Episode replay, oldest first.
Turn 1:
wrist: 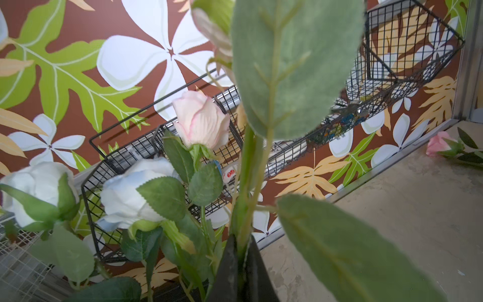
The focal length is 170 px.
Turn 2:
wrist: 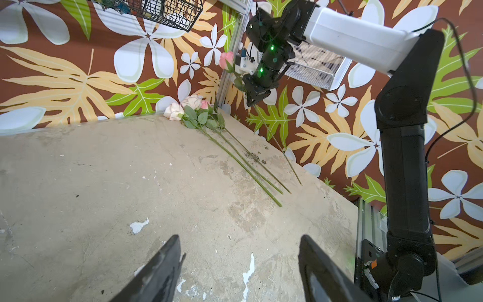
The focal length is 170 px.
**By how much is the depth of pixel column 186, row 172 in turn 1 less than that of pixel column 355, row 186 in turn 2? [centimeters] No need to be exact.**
46 centimeters.

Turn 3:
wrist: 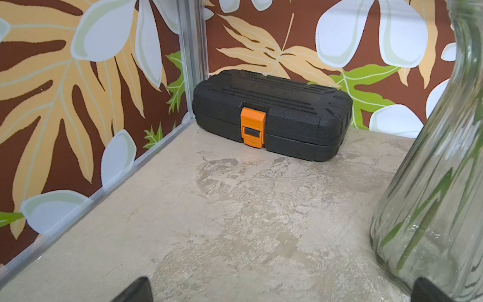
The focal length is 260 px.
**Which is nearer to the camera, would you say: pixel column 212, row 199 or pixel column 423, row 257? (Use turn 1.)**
Pixel column 212, row 199.

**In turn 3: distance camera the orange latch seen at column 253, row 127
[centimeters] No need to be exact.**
38 centimeters.

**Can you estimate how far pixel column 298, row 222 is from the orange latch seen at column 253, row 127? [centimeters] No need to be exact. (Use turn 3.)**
15 centimeters.

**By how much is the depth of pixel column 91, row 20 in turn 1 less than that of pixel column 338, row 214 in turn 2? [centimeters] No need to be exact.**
27 centimeters.

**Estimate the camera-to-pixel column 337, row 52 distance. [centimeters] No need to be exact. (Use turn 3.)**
44 centimeters.

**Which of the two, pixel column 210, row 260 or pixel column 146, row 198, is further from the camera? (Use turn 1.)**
Pixel column 210, row 260.

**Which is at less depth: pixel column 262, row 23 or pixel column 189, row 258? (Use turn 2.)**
Pixel column 189, row 258.

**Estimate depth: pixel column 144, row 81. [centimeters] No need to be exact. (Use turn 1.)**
30 centimeters.

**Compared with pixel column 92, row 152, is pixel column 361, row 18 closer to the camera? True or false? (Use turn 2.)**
False.

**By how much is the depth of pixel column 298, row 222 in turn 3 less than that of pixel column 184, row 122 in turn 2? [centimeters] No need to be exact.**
32 centimeters.

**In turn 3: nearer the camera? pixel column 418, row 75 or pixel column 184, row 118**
Pixel column 418, row 75.

